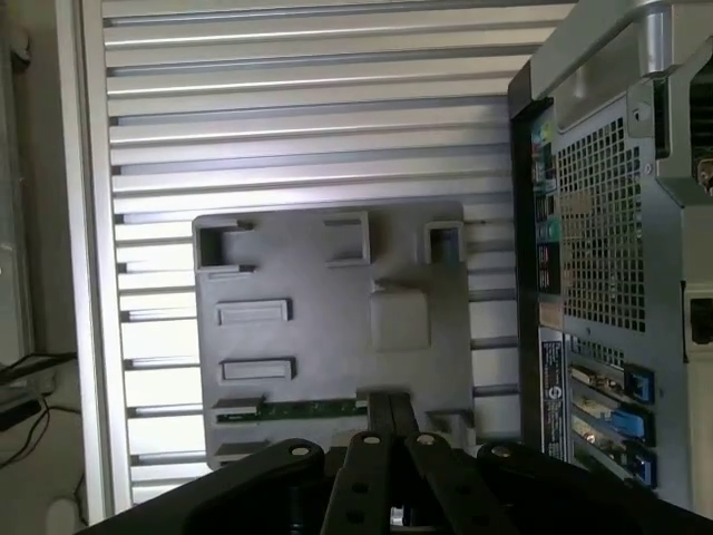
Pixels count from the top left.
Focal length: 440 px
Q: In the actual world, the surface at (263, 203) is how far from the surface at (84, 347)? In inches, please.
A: ~7.4 inches
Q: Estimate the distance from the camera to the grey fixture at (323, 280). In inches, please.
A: ~13.8 inches
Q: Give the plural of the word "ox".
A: Oxen
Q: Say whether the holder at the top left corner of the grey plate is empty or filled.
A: The top left holder is empty.
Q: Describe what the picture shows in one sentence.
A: A black gripper reaches over a grey plate with raised holders and a green circuit board strip, set on a ribbed metal surface beside a computer case.
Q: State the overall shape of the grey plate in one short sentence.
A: The grey plate is roughly rectangular with rounded corners.
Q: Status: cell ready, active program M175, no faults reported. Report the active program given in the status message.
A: The active program is M175.
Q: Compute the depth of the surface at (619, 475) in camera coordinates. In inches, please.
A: ~10.1 inches
